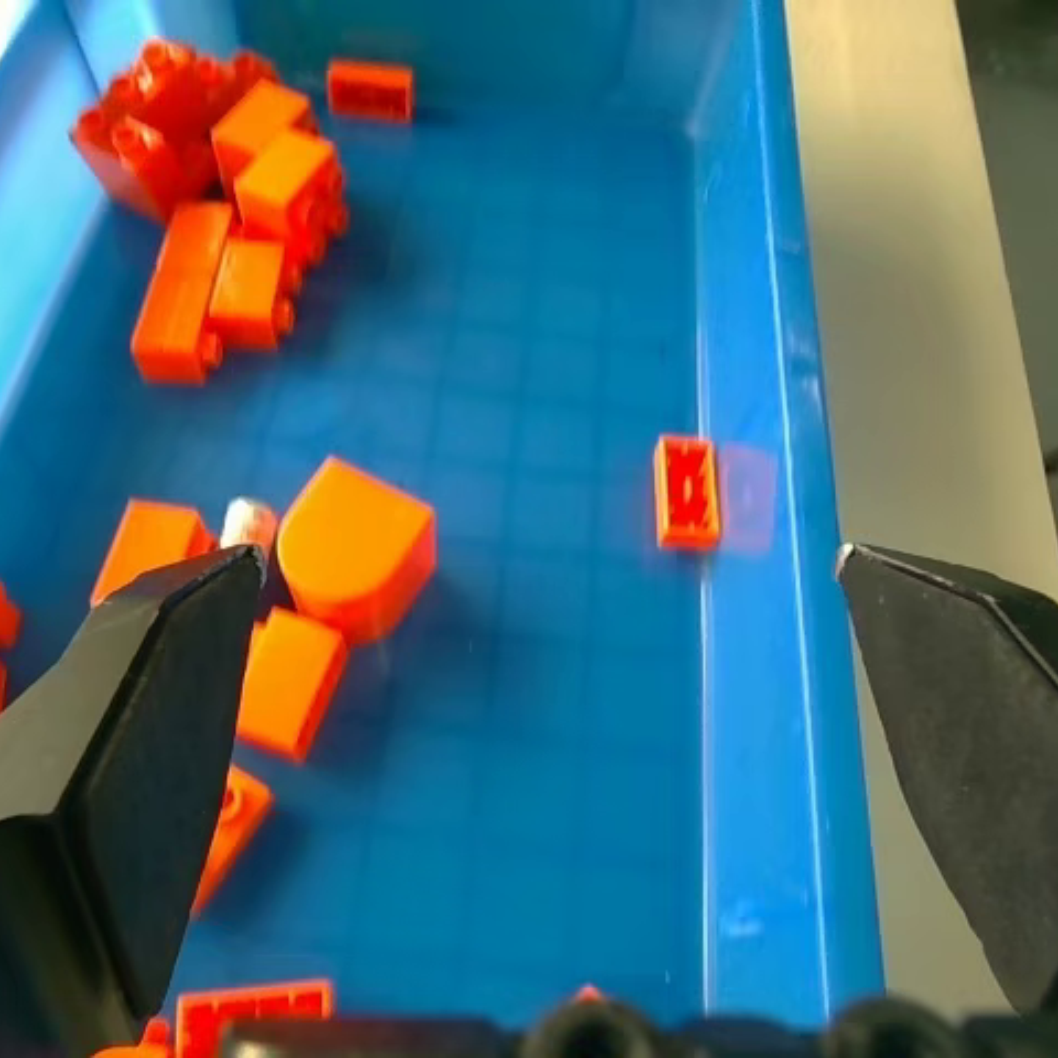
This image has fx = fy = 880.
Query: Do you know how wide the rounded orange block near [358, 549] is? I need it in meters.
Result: 0.04 meters.
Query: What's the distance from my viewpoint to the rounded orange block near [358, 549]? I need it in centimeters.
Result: 19 centimeters.
